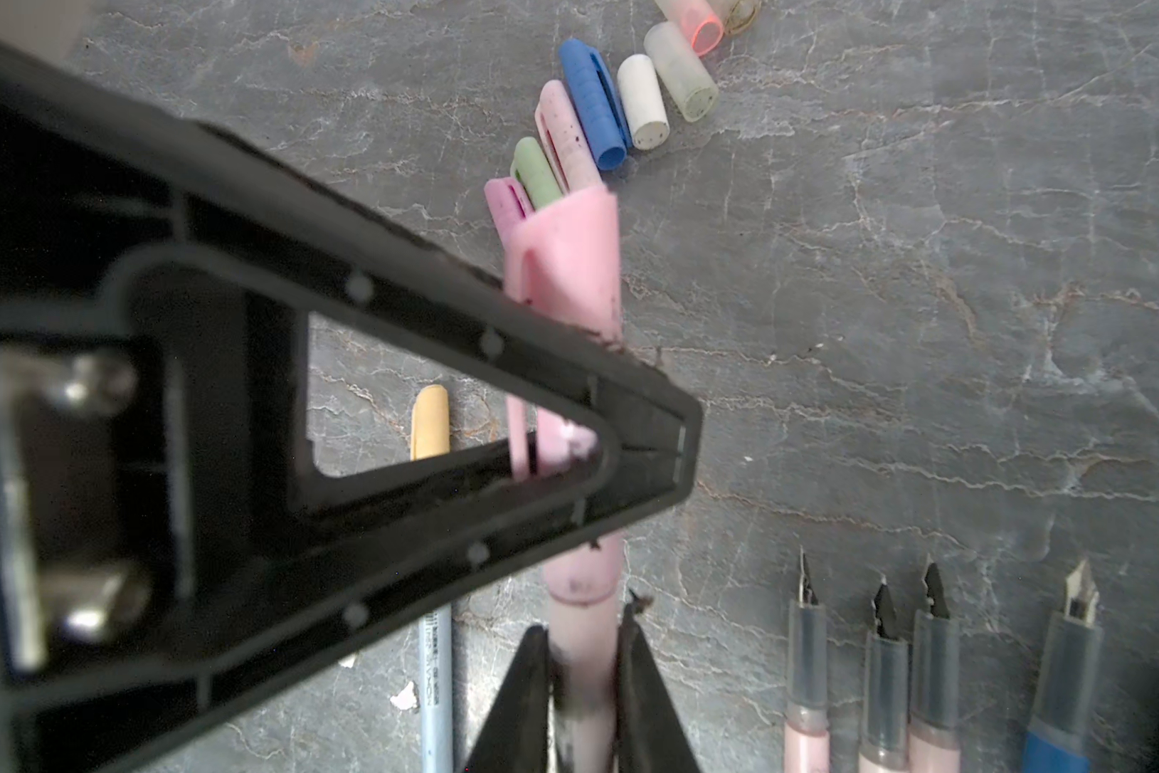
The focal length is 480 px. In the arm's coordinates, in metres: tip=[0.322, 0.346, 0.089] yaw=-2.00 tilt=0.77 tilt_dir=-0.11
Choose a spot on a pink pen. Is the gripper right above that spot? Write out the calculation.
Pink pen: pixel (805, 717)
Going straight down, the gripper lands at: (575, 658)
Gap right in the image: about 0.048 m
Gap up in the image: about -0.026 m
Image right, in the arm's axes = (cos(yaw), sin(yaw)) = (cos(-2.00), sin(-2.00)) = (-0.416, -0.909)
Image up, in the arm's axes = (-sin(yaw), cos(yaw)) = (0.909, -0.416)
Move = gap right * image right + gap up * image up = 0.048 * (-0.416, -0.909) + (-0.026) * (0.909, -0.416) = (-0.044, -0.033) m
Target = tip + move = (0.322, 0.346) + (-0.044, -0.033) = (0.278, 0.313) m
Length of the move = sqrt((-0.044)^2 + (-0.033)^2) = 0.055 m
Lined up (within 0.02 m)? 0.055 >= 0.02, so no
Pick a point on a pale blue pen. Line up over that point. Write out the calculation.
Pale blue pen: pixel (430, 426)
Going straight down, the gripper lands at: (575, 658)
Gap right in the image: about -0.079 m
Gap up in the image: about 0.058 m
Image right, in the arm's axes = (cos(yaw), sin(yaw)) = (cos(-2.00), sin(-2.00)) = (-0.416, -0.909)
Image up, in the arm's axes = (-sin(yaw), cos(yaw)) = (0.909, -0.416)
Move = gap right * image right + gap up * image up = -0.079 * (-0.416, -0.909) + 0.058 * (0.909, -0.416) = (0.086, 0.048) m
Target = tip + move = (0.322, 0.346) + (0.086, 0.048) = (0.408, 0.394) m
Length of the move = sqrt(0.086^2 + 0.048^2) = 0.098 m
Lined up already (within 0.02 m)? 0.098 >= 0.02, so no
